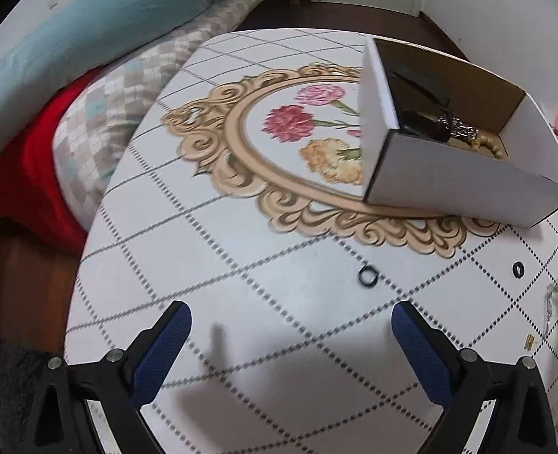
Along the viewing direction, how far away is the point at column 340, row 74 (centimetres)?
22.9 centimetres

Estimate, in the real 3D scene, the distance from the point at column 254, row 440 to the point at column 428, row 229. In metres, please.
0.184 metres

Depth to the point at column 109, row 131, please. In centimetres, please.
23.9 centimetres

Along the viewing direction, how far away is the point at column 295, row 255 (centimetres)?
15.6 centimetres

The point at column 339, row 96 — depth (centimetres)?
21.4 centimetres

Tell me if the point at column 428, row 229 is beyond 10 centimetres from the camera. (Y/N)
Y

